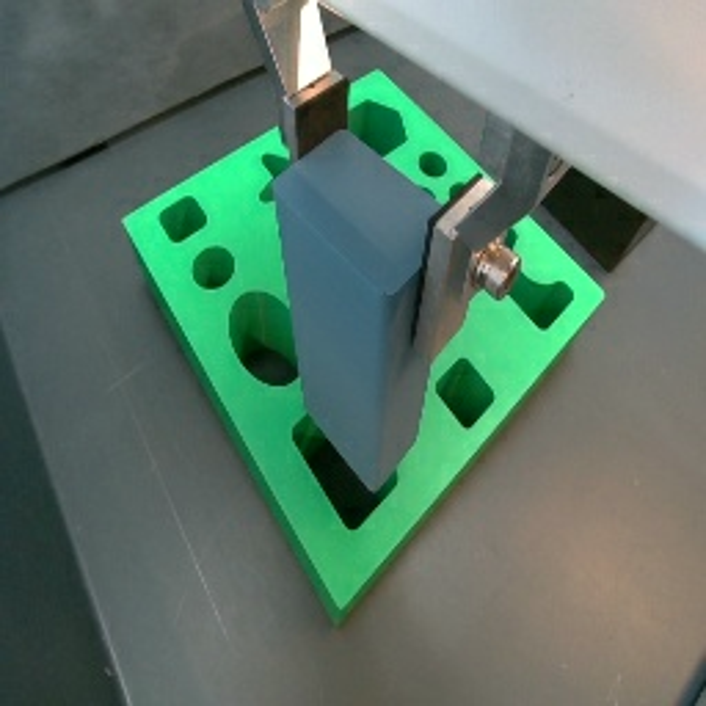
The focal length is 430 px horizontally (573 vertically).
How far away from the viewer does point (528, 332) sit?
266 millimetres

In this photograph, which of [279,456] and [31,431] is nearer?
[279,456]

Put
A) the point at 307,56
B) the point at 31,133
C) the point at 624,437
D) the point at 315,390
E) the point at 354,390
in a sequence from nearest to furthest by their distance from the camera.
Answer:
the point at 307,56 < the point at 354,390 < the point at 315,390 < the point at 624,437 < the point at 31,133

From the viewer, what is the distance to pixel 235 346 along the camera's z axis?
10.90 inches

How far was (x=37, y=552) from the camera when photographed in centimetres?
22.0

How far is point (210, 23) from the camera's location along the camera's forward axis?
0.401 metres

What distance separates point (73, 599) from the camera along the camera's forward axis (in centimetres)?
22.5

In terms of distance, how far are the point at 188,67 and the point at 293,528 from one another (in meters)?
0.345

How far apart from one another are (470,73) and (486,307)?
0.686 feet

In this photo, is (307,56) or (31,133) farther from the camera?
(31,133)

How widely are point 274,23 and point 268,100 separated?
1.072ft

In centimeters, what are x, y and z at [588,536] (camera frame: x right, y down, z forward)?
(15.2, 8.5, 26.7)

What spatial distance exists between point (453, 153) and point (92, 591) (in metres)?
0.323

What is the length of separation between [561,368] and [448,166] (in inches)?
5.50

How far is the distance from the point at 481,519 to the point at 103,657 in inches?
8.63

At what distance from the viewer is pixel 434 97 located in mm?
439

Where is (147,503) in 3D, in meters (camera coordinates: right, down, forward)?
(-0.119, 0.067, 0.258)

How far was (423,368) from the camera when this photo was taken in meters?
0.157

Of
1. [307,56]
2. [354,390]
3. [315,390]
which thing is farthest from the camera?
[315,390]

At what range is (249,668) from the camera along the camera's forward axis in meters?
0.227

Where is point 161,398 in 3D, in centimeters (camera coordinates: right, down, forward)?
(-12.2, 2.1, 28.7)

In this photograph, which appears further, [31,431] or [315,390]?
[31,431]

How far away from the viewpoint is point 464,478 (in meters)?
0.278
